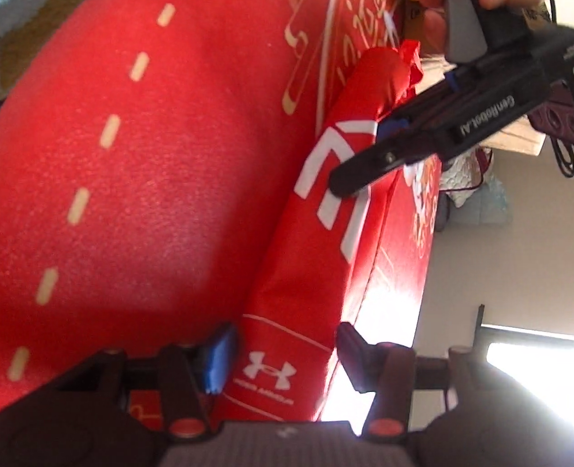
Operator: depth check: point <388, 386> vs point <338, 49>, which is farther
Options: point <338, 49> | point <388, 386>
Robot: point <338, 49>
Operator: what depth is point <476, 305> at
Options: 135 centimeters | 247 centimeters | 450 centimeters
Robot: 135 centimeters
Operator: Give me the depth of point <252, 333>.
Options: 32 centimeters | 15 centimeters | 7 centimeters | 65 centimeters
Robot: 15 centimeters
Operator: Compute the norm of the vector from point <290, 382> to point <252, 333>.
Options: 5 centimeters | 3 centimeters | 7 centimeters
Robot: 3 centimeters
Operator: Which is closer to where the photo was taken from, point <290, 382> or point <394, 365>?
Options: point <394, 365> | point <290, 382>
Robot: point <394, 365>
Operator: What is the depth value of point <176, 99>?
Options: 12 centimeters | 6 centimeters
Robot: 12 centimeters
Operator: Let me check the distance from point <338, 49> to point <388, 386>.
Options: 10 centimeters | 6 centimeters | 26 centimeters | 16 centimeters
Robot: 26 centimeters
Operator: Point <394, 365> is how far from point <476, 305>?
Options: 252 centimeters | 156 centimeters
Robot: 156 centimeters
